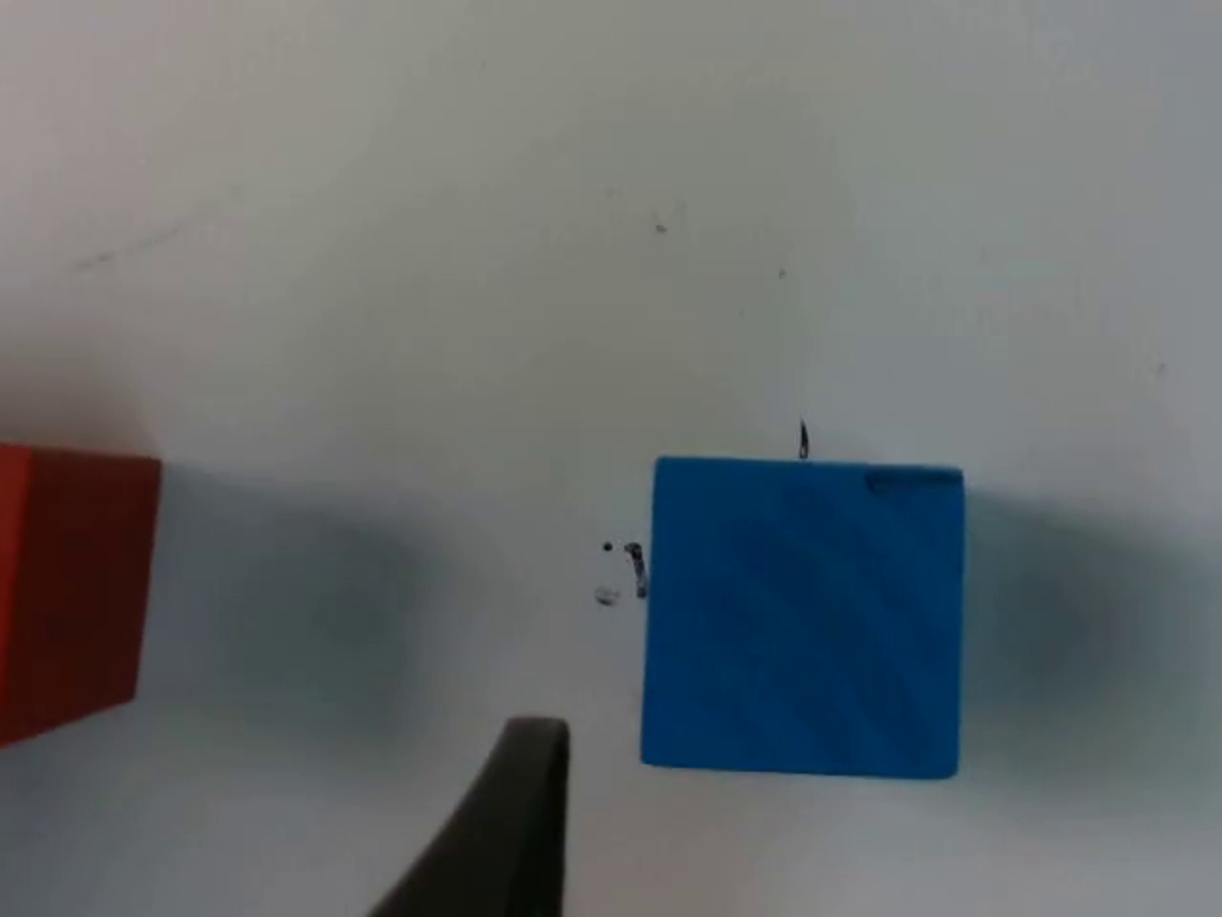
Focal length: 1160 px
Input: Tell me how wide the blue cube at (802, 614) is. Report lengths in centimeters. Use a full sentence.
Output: From the image, the width of the blue cube at (802, 614) is estimated at 4.9 cm.
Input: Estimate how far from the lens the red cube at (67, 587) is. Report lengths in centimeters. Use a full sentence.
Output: The red cube at (67, 587) has a depth from the camera of 20.8 cm.
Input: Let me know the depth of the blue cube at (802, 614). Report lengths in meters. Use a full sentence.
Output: In camera coordinates, the blue cube at (802, 614) has a depth of 0.185 m.
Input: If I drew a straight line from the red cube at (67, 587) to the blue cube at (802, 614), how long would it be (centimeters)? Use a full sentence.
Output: From the red cube at (67, 587) to the blue cube at (802, 614) it is 12.9 cm.
